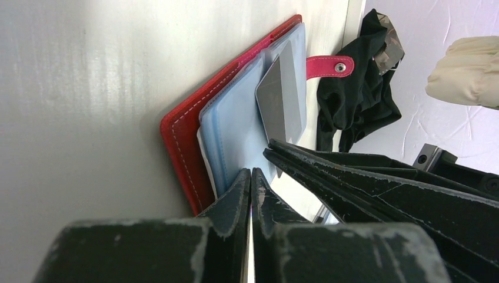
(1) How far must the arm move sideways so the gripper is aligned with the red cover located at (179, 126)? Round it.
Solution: I'd say 1 inch to the left.
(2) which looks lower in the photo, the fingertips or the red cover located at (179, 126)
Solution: The fingertips are lower in the photo.
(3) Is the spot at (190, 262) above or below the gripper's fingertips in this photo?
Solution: The spot at (190, 262) appears below the gripper's fingertips in the photo.
